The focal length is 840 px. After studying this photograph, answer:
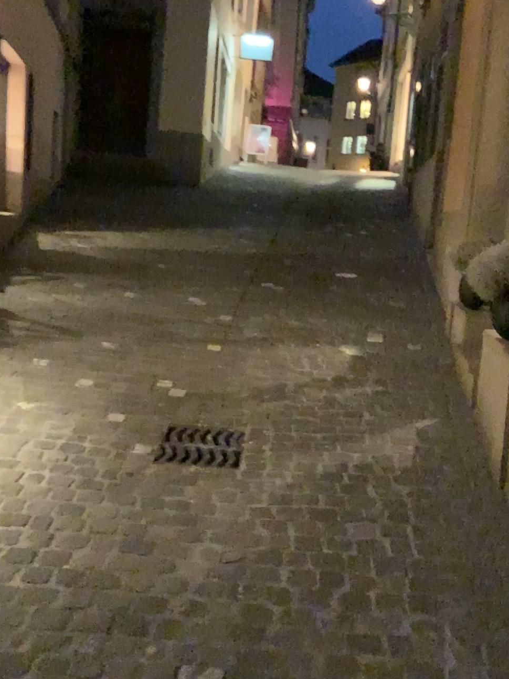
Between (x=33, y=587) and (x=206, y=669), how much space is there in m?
0.63

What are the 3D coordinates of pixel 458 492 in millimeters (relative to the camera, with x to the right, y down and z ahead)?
(803, 602, 3293)

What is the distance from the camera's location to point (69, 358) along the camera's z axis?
184 inches

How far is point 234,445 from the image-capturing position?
12.2 feet

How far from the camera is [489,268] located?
153 inches

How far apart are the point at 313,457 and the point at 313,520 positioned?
22.9 inches

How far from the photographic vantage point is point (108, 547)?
2779 mm

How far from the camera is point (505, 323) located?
3498 millimetres

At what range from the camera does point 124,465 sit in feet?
11.3

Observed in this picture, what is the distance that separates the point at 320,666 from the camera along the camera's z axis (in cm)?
224

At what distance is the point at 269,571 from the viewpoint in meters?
2.70

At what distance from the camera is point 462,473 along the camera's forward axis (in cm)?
347

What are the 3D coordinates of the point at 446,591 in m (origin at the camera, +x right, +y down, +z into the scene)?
(0.60, 0.79, 2.63)

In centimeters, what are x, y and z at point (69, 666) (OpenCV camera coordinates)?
(-48, 84, 218)
